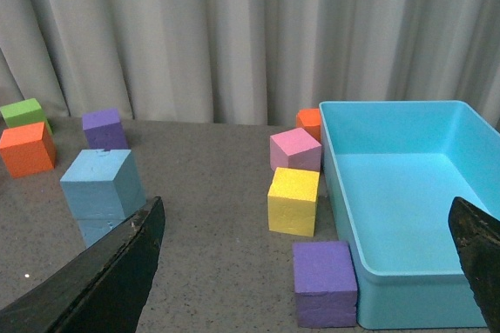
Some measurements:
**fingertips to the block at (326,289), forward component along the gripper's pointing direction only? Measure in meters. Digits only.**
0.128

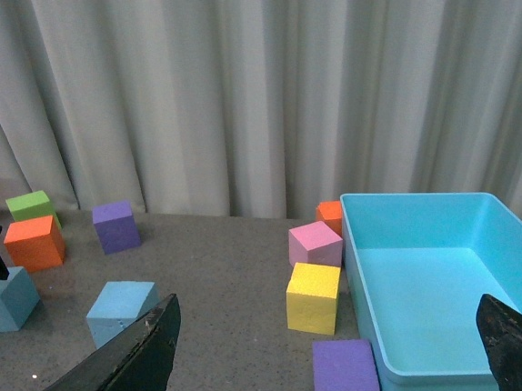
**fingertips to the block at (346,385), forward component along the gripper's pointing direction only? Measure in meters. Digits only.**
0.133

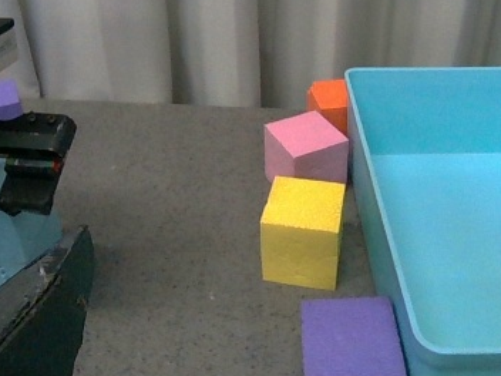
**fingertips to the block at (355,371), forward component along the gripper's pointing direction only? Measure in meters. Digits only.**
0.130

